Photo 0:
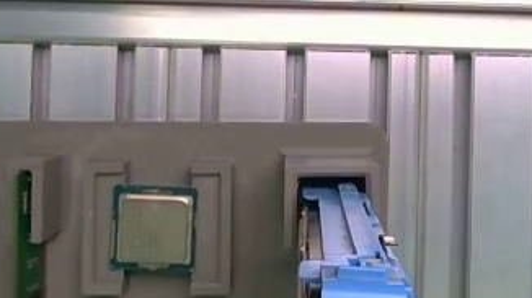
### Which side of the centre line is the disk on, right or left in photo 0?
Right.

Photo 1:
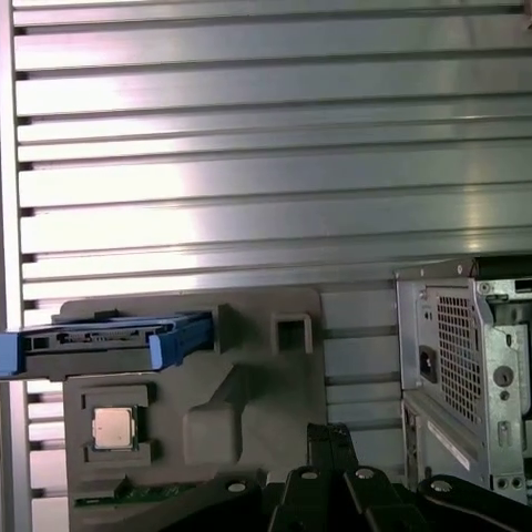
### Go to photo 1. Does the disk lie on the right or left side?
Left.

